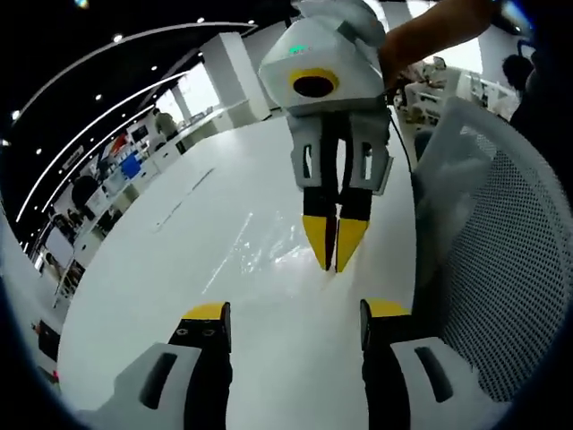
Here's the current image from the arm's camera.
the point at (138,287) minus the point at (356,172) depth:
12.0 centimeters
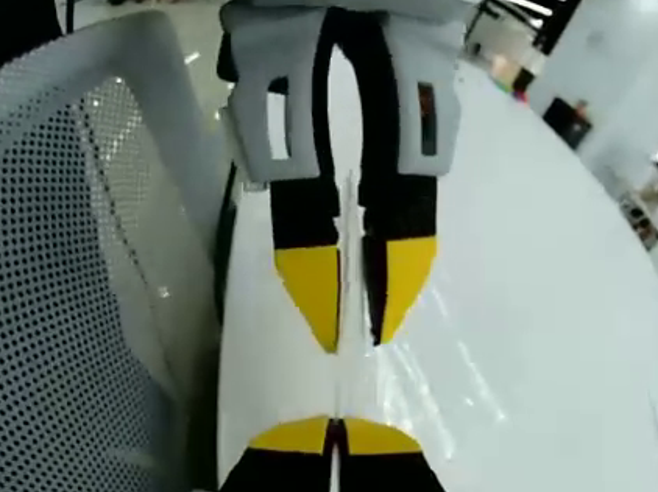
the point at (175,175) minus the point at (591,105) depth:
-148.2 centimeters
